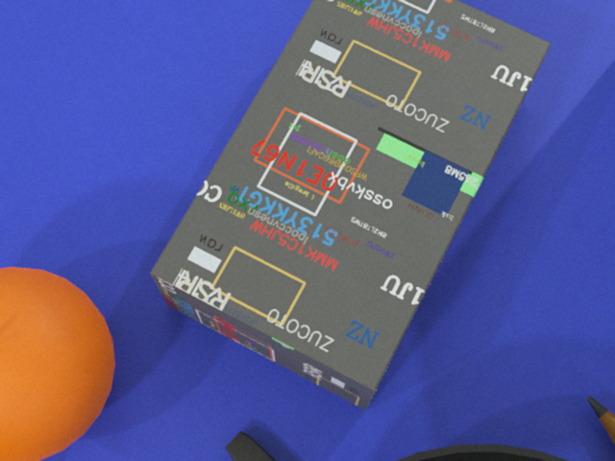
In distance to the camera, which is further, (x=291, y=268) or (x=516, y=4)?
(x=516, y=4)

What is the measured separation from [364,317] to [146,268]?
0.395 ft

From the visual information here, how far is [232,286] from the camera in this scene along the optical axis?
0.409m

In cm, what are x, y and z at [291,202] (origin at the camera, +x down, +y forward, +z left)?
(-1.2, 42.0, 0.7)

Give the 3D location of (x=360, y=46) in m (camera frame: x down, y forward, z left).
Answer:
(-0.080, 0.442, -0.023)

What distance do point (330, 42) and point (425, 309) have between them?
12.9 centimetres

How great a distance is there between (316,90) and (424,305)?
0.369 feet

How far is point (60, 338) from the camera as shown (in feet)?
1.291

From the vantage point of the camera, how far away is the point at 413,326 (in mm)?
465

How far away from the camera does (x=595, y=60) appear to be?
50.6cm

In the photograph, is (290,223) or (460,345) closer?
(290,223)

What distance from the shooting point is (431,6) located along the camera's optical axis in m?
0.448

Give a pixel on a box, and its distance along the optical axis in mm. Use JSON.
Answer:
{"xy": [349, 183], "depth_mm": 422}

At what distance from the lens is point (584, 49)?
1.668ft

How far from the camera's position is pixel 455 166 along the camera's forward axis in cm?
42.5

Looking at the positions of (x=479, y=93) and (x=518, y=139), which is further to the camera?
(x=518, y=139)

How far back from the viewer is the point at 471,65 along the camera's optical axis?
0.439 metres

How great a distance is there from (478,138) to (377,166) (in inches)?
1.77
